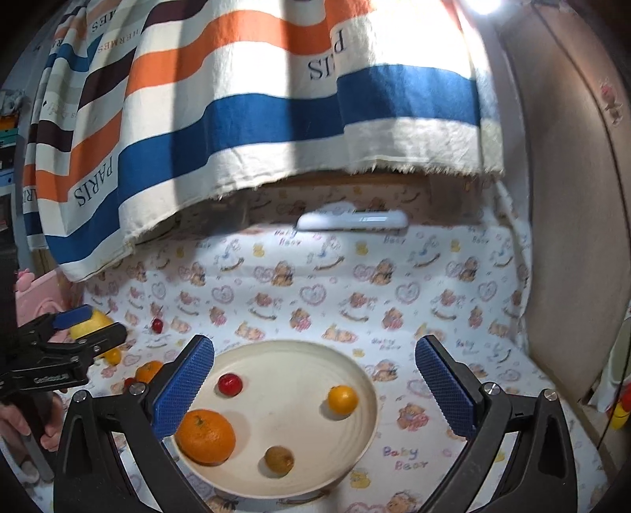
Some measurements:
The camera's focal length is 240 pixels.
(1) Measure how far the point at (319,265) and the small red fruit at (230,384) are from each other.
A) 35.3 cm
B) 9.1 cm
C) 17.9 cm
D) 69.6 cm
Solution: C
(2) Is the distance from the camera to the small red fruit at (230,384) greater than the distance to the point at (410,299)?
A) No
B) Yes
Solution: A
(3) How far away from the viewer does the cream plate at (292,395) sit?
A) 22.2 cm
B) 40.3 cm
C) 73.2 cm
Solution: A
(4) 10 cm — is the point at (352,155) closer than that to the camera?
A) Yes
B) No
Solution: B
